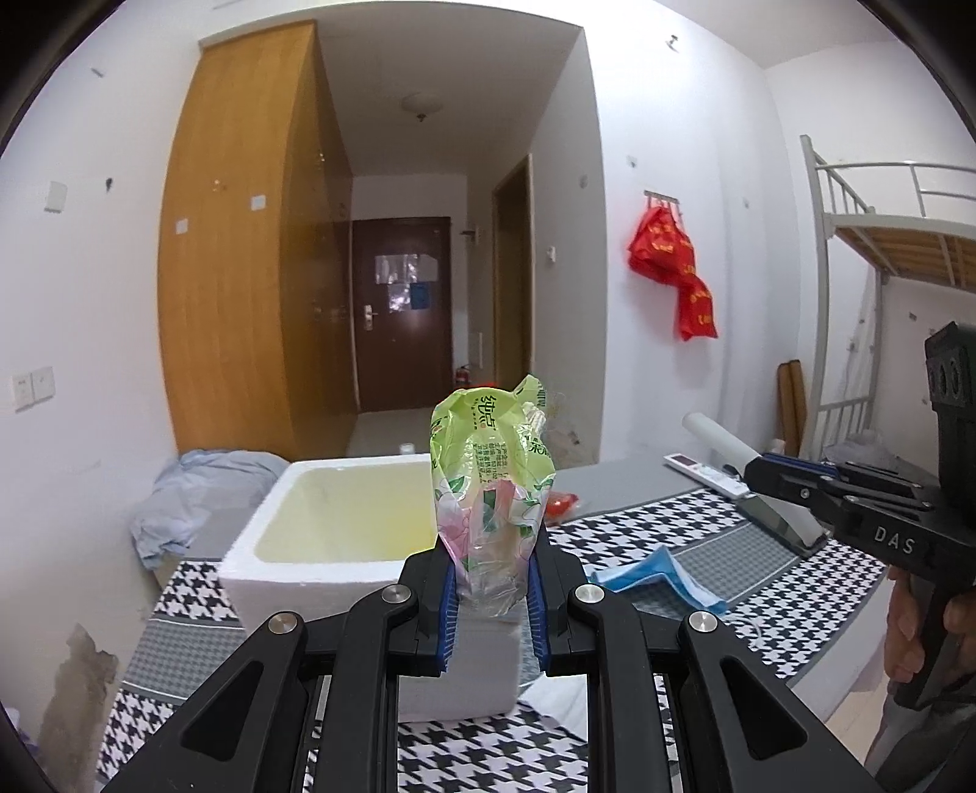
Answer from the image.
I'm wondering whether the green pack @ (491, 481) is less wide than 60 mm.
Yes

I want to know how far the box @ (342, 552) is from the green pack @ (491, 481). [mm] Number only.
293

Estimate the distance from the camera to the green pack @ (491, 481). [mm] Number only.
108

